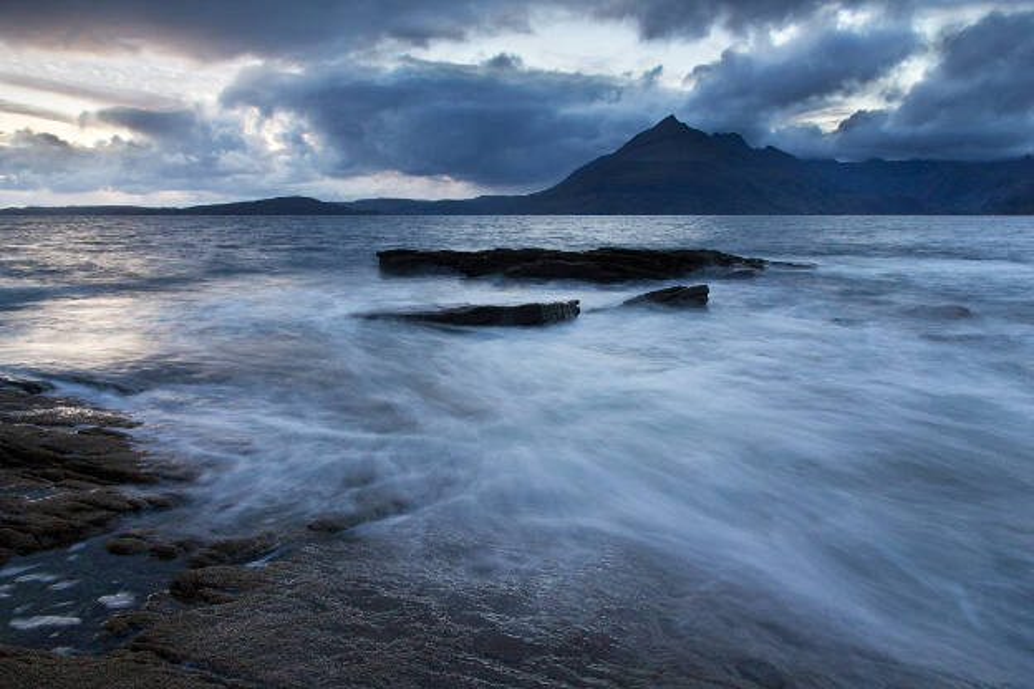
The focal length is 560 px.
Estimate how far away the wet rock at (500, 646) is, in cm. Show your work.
Edges: (474, 638), (535, 651)
Physical size ≈ 24.9 cm
Size in pixels = √((535 - 474)² + (651 - 638)²) = 62 px
Distance = focal length × physical size / size in pixels = 560 × 24.9 / 62 = 224.9 cm
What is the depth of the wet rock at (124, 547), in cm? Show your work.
Edges: (106, 547), (148, 545)
Physical size ≈ 21.0 cm
Size in pixels = √((148 - 106)² + (547 - 545)²) = 42 px
Distance = focal length × physical size / size in pixels = 560 × 21.0 / 42 = 280.0 cm
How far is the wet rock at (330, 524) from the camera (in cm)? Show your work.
Edges: (306, 526), (348, 526)
Physical size ≈ 24.1 cm
Size in pixels = 348 - 306 = 42 px
Distance = focal length × physical size / size in pixels = 560 × 24.1 / 42 = 321.3 cm
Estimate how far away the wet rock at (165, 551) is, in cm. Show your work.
Edges: (148, 550), (182, 552)
Physical size ≈ 17.2 cm
Size in pixels = √((182 - 148)² + (552 - 550)²) = 34 px
Distance = focal length × physical size / size in pixels = 560 × 17.2 / 34 = 283.3 cm
